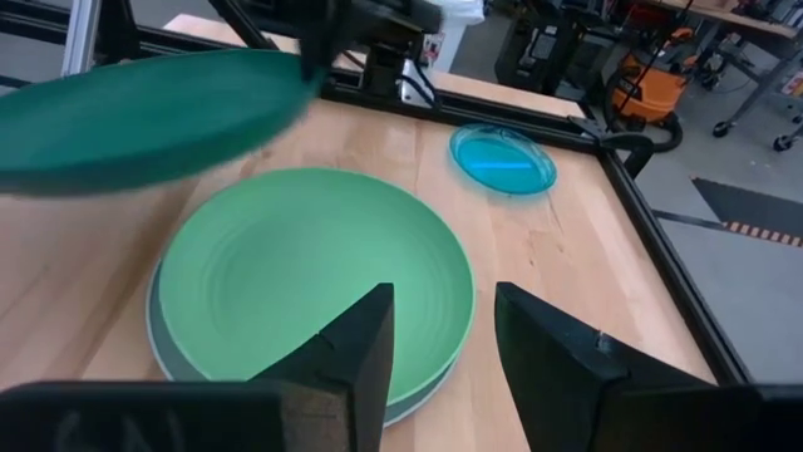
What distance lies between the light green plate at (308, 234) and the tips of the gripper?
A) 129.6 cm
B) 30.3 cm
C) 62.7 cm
B) 30.3 cm
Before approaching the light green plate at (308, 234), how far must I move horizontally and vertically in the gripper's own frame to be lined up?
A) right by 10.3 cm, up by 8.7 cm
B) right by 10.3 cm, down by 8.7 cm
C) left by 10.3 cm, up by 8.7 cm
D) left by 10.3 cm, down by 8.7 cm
D) left by 10.3 cm, down by 8.7 cm
